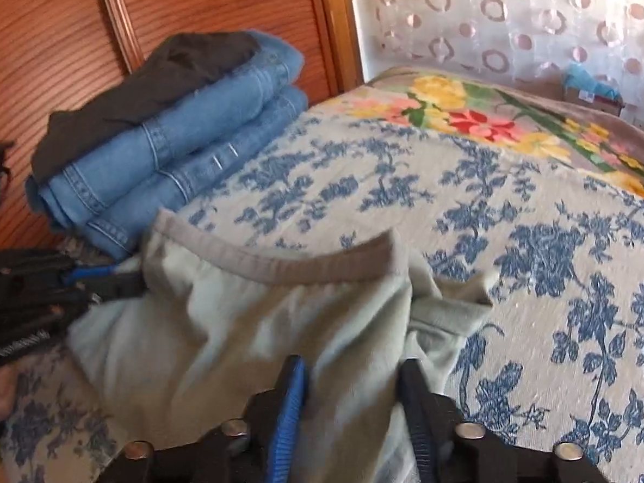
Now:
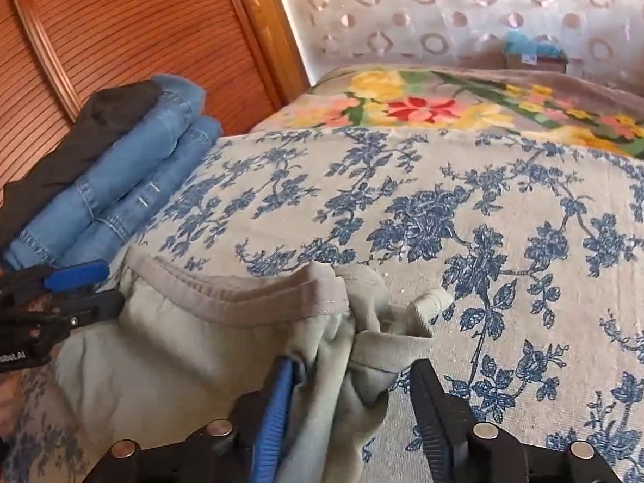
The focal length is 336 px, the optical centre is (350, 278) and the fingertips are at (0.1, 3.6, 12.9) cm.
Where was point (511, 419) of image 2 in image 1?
[616, 458]
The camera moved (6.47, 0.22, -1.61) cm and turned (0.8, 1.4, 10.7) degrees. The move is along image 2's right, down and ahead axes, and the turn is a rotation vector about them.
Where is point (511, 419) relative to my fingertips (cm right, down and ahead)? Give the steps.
Match in image 1: (616, 458)
Lens distortion: too large to triangulate
Depth ≈ 11.5 cm
Right of the camera ≈ 6.4 cm
Down from the camera ≈ 5.6 cm
Offset = (right, down, depth) - fingertips = (6.4, 5.6, 11.5) - (0.1, 3.6, 12.9) = (6.3, 2.0, -1.4) cm
Would the fingertips close on that exact spot? no
